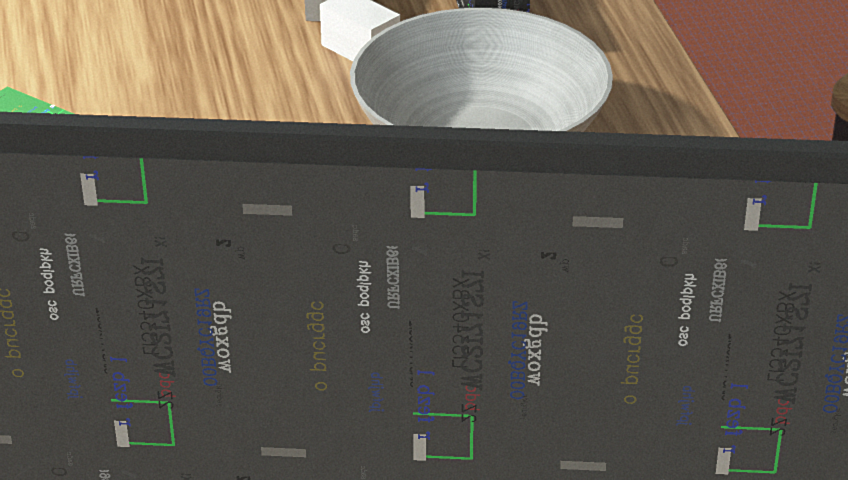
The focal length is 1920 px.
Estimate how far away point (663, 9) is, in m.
3.286
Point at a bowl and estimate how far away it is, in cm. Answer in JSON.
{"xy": [481, 72], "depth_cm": 133.3}
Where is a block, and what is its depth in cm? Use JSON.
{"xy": [353, 24], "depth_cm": 135.9}
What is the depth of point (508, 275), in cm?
54.8
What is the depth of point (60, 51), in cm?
139.1
